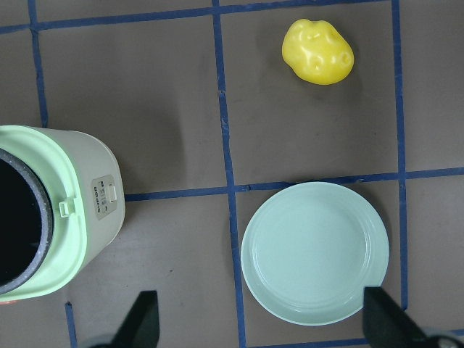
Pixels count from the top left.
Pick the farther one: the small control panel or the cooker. the small control panel
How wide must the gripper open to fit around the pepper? 9.3 centimetres
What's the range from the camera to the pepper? 40.6 centimetres
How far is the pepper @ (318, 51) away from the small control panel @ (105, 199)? 30.4 centimetres
